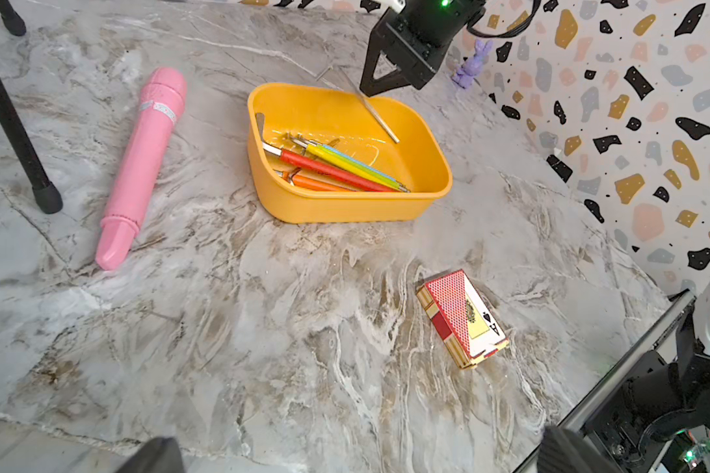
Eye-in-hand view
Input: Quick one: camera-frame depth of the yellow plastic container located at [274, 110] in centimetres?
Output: about 53.5 centimetres
